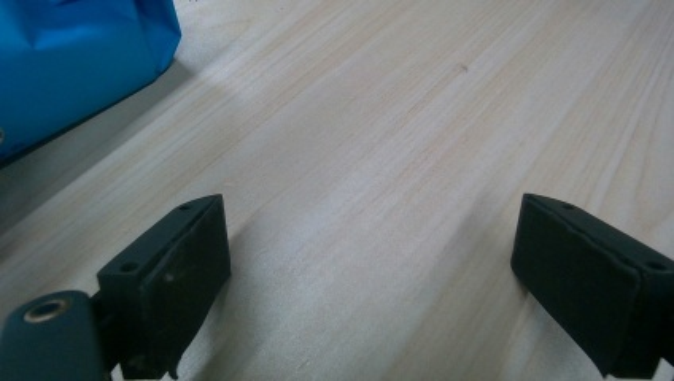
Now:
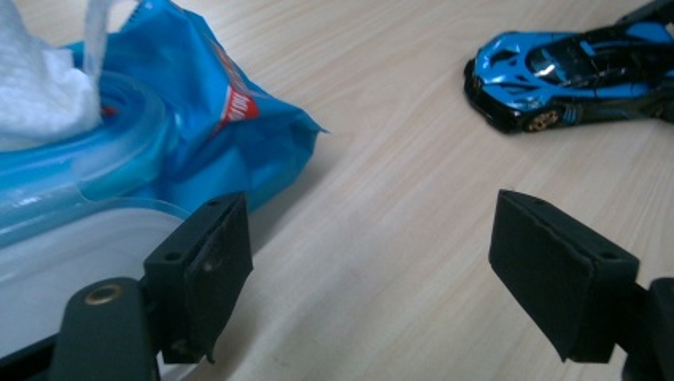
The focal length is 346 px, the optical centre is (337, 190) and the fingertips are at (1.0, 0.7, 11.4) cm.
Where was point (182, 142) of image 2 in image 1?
out of view
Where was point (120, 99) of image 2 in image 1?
out of view
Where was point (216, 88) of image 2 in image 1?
out of view
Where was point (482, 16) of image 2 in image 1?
out of view
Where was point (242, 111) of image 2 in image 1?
out of view
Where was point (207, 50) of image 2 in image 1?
out of view
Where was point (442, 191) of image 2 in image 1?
[366, 76]
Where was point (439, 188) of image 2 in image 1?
[362, 72]
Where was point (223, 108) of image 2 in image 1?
out of view
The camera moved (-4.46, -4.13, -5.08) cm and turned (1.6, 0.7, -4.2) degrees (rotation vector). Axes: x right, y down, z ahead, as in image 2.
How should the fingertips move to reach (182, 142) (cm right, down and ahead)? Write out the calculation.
Same point in image 1: out of view, so can't triangulate
Estimated depth: about 12.6 cm
Right of the camera = (x - centre x) * depth / focal length = (182 - 337) * 12.6 / 346 = -5.6 cm
Down from the camera = (y - centre y) * depth / focal length = (142 - 190) * 12.6 / 346 = -1.7 cm
Offset = (right, down, depth) - fingertips = (-5.6, -1.7, 12.6) - (1.0, 0.7, 11.4) = (-6.6, -2.4, 1.2) cm
Between the fingers? no
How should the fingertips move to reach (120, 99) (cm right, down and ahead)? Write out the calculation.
Same point in image 1: out of view, so can't triangulate
Estimated depth: about 12.6 cm
Right of the camera = (x - centre x) * depth / focal length = (120 - 337) * 12.6 / 346 = -7.9 cm
Down from the camera = (y - centre y) * depth / focal length = (99 - 190) * 12.6 / 346 = -3.3 cm
Offset = (right, down, depth) - fingertips = (-7.9, -3.3, 12.6) - (1.0, 0.7, 11.4) = (-8.9, -4.0, 1.2) cm
Between the fingers? no
